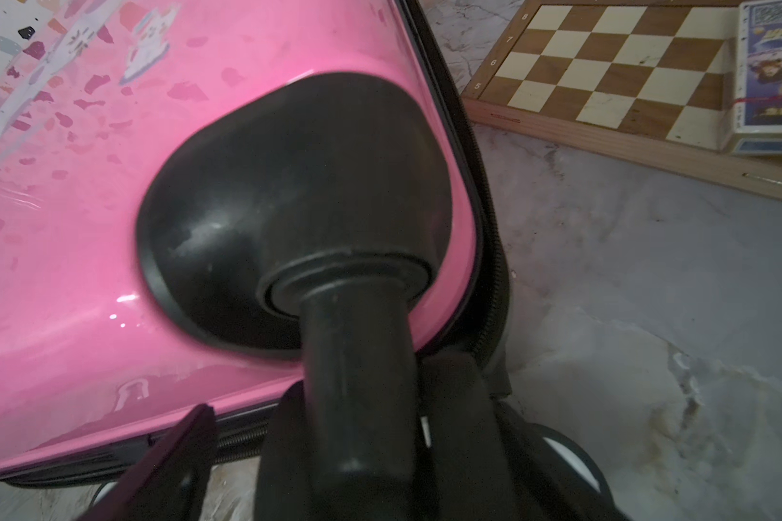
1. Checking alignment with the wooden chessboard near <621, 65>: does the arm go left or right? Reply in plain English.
To bring the tool in line with the wooden chessboard near <621, 65>, nudge it right.
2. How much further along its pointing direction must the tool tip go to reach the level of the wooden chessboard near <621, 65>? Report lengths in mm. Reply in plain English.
The wooden chessboard near <621, 65> lies ahead of the gripper tips, along the gripper axis, by 190mm.
